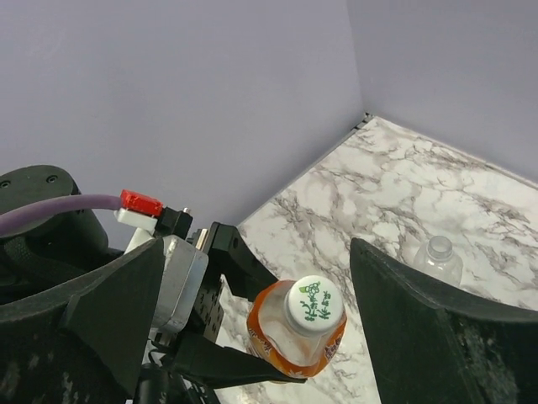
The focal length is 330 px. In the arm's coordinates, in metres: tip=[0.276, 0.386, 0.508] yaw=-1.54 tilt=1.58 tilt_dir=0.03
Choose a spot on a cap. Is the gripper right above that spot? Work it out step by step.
Cap: at (314, 302)
Going straight down, the gripper lands at: (283, 285)
Offset right in the picture: about 0.015 m
Offset up in the picture: about -0.010 m
Picture right, in the arm's axes = (cos(yaw), sin(yaw)) = (cos(-1.54), sin(-1.54)) = (0.031, -1.000)
Picture up, in the arm's axes = (-sin(yaw), cos(yaw)) = (1.000, 0.031)
Move = offset right * picture right + offset up * picture up = 0.015 * (0.031, -1.000) + (-0.010) * (1.000, 0.031) = (-0.010, -0.015) m
New position = tip + move = (0.276, 0.386) + (-0.010, -0.015) = (0.266, 0.371) m
Distance to move = sqrt((-0.010)^2 + (-0.015)^2) = 0.018 m
Lined up (within 0.02 m)? 0.018 < 0.02, so yes
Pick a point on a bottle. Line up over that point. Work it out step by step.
Bottle: at (296, 321)
Going straight down, the gripper lands at: (283, 285)
Offset right in the picture: about 0.004 m
Offset up in the picture: about -0.019 m
Picture right, in the arm's axes = (cos(yaw), sin(yaw)) = (cos(-1.54), sin(-1.54)) = (0.031, -1.000)
Picture up, in the arm's axes = (-sin(yaw), cos(yaw)) = (1.000, 0.031)
Move = offset right * picture right + offset up * picture up = 0.004 * (0.031, -1.000) + (-0.019) * (1.000, 0.031) = (-0.019, -0.005) m
New position = tip + move = (0.276, 0.386) + (-0.019, -0.005) = (0.257, 0.381) m
Distance to move = sqrt((-0.019)^2 + (-0.005)^2) = 0.01965 m
Already lined up (within 0.02 m)? 0.01965 < 0.02, so yes
